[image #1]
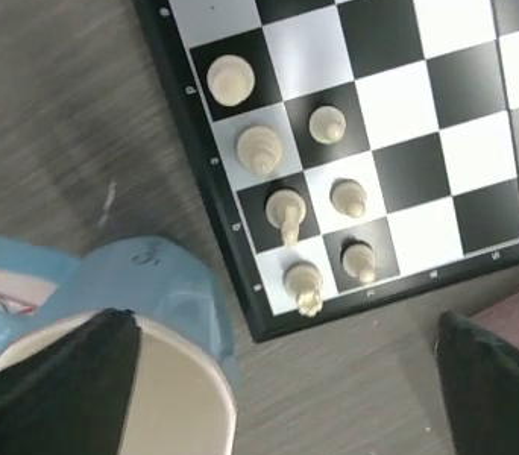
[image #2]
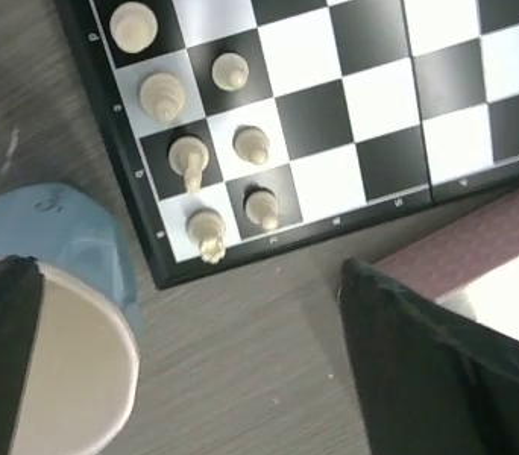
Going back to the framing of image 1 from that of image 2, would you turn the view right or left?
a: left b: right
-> a: left
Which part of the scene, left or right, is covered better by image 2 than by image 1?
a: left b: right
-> b: right
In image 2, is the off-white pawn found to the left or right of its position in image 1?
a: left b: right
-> a: left
